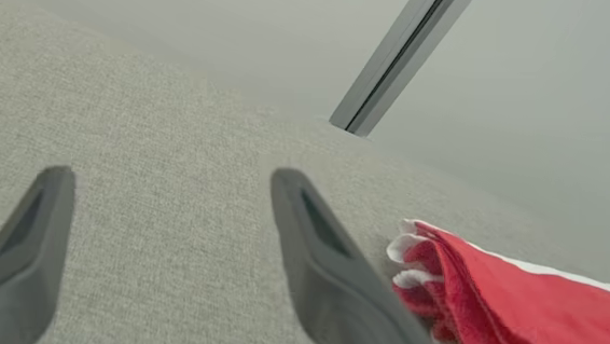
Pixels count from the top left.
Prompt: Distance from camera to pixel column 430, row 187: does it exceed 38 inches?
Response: No.

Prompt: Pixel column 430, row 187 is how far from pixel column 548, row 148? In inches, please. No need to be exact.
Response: 18

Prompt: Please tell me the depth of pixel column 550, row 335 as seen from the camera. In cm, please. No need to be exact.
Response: 26

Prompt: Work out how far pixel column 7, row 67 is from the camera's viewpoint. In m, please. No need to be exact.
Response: 0.27

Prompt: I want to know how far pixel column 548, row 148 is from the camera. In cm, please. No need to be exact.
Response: 83

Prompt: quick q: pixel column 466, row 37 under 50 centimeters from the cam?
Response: No.

